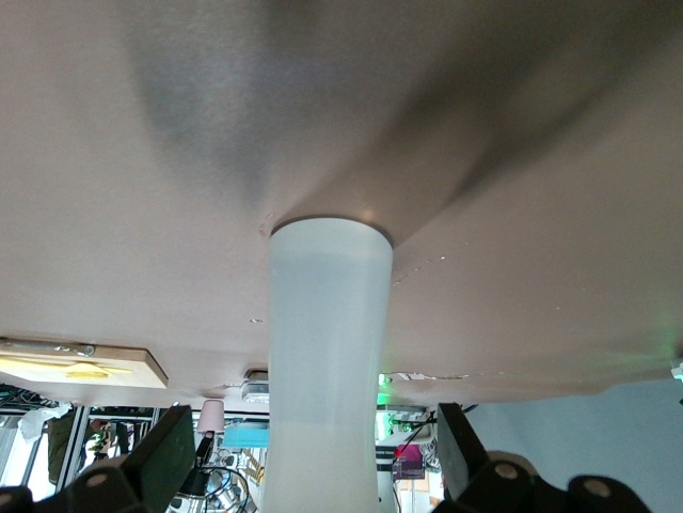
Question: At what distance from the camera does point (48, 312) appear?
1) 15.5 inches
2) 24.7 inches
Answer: 1

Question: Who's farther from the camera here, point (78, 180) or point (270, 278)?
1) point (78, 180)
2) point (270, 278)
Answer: 2

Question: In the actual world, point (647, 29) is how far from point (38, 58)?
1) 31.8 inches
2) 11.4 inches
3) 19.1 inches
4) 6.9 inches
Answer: 4

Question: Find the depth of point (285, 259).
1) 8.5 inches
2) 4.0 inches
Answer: 1

